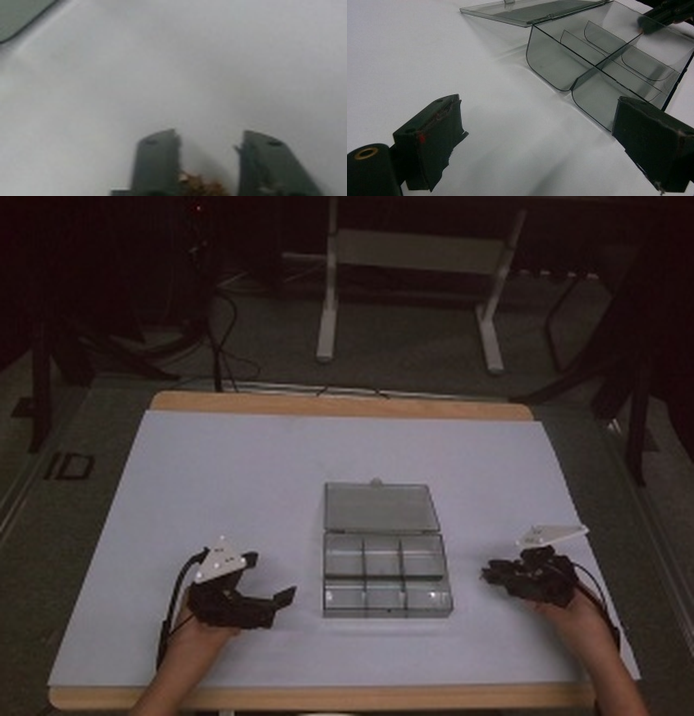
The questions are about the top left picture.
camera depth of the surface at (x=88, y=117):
12.5cm
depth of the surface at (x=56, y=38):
13.9cm
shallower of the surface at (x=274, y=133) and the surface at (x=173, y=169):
The surface at (x=173, y=169)
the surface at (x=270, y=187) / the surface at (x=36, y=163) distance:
7.0cm
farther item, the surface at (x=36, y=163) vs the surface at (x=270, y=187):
The surface at (x=36, y=163)
